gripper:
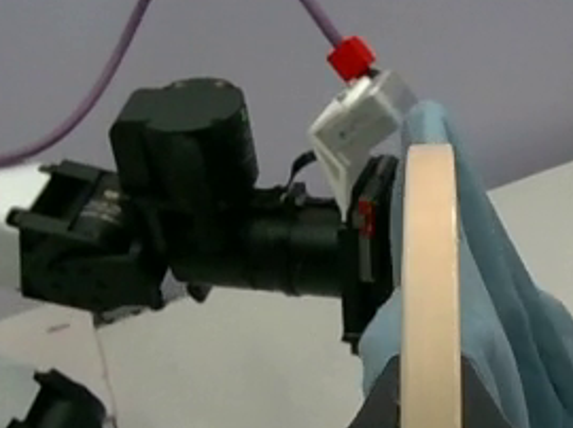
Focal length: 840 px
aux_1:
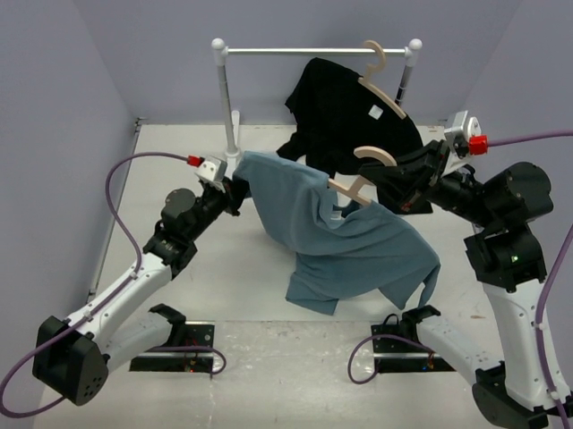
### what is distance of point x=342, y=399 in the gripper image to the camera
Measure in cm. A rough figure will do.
79 cm

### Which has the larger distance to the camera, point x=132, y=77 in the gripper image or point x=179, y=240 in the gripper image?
point x=132, y=77 in the gripper image

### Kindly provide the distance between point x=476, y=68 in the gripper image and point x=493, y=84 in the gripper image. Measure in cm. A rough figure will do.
3 cm

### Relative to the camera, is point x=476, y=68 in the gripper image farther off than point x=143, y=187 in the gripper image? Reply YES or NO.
YES

